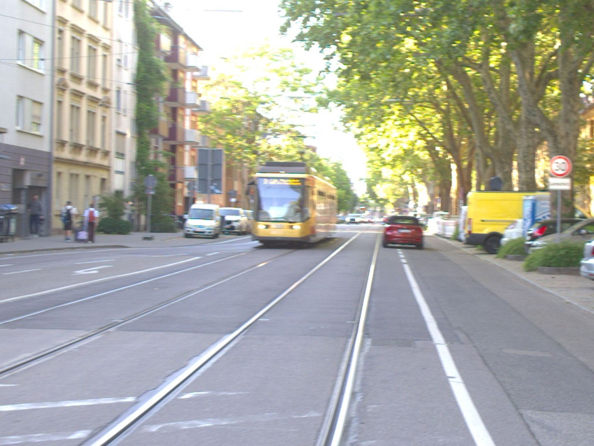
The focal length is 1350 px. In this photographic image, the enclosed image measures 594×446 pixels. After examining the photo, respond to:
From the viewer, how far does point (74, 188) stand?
6505cm

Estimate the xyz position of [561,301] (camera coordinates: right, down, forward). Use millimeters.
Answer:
(5184, 1514, 26586)

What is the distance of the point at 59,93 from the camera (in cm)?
6143

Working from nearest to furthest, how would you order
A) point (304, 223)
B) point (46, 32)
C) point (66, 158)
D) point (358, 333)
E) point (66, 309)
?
point (358, 333) → point (66, 309) → point (304, 223) → point (46, 32) → point (66, 158)

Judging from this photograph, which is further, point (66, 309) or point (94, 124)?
point (94, 124)

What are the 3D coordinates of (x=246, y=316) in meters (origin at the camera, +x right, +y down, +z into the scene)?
(-0.72, 1.34, 19.40)

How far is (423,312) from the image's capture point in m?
20.9

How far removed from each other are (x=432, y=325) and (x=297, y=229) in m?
34.7

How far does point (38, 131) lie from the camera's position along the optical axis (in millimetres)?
58009

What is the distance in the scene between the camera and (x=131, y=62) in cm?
7856

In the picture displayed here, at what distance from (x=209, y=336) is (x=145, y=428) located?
22.2 ft

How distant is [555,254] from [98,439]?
28.9 metres

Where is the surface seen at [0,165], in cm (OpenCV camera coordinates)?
(-1158, -223, 5277)

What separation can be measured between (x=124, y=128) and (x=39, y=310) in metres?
57.3

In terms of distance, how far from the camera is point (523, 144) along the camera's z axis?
6752 centimetres

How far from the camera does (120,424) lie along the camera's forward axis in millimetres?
9695

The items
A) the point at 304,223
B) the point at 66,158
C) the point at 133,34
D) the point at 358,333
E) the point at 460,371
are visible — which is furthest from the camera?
the point at 133,34

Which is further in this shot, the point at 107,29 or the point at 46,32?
the point at 107,29

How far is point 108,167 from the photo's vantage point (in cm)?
7258

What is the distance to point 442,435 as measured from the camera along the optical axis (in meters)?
9.54

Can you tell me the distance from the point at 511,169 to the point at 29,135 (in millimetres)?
24338

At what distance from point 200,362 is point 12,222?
38.1m

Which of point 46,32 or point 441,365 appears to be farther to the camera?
point 46,32
